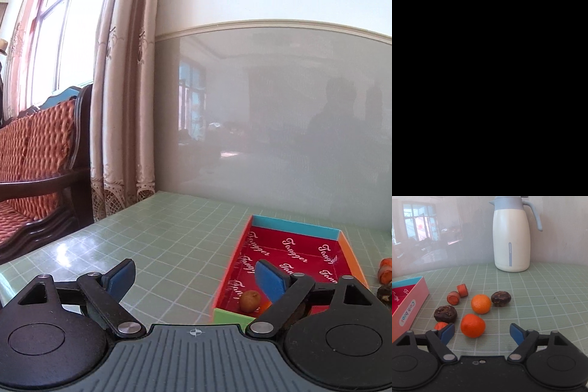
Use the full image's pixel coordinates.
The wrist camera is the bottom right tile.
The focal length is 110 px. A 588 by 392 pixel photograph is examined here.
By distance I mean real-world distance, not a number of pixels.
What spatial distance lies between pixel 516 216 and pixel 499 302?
10.29 inches

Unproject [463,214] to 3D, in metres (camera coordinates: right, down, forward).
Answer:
(-0.104, -0.329, 0.368)

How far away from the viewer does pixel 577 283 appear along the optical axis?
28.9cm

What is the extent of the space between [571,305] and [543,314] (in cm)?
8.9

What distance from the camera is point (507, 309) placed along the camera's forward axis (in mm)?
229

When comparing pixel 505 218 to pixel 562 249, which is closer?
pixel 505 218

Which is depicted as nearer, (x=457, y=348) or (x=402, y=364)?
(x=402, y=364)

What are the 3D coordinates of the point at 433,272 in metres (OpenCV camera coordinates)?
(-0.244, -0.098, 0.437)

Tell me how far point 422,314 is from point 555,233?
57.2cm

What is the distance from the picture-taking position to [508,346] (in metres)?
0.159

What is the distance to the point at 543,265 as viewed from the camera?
407 millimetres

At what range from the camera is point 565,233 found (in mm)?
368

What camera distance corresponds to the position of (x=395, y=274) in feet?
1.721

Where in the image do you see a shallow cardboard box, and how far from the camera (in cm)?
(409, 305), 20.1 cm

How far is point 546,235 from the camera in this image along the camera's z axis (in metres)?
0.391

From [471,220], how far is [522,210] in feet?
0.706

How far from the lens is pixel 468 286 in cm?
31.7

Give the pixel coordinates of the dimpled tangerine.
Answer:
[473,325]

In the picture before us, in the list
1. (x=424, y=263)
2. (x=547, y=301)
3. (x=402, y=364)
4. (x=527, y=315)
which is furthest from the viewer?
(x=424, y=263)
